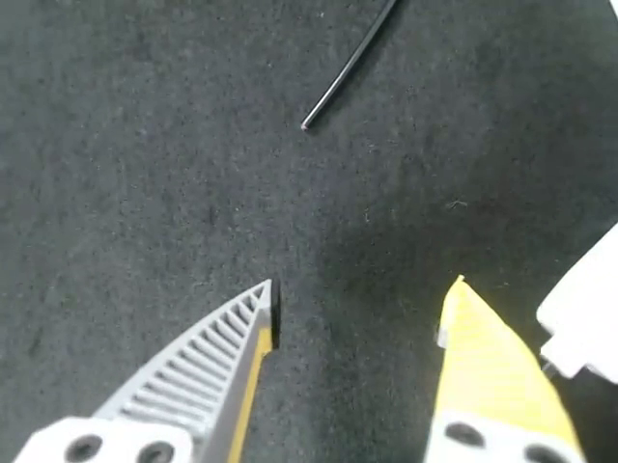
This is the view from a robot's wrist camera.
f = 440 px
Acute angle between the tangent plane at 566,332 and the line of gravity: 44 degrees
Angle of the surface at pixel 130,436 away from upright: 19 degrees
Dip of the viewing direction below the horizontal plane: 86 degrees
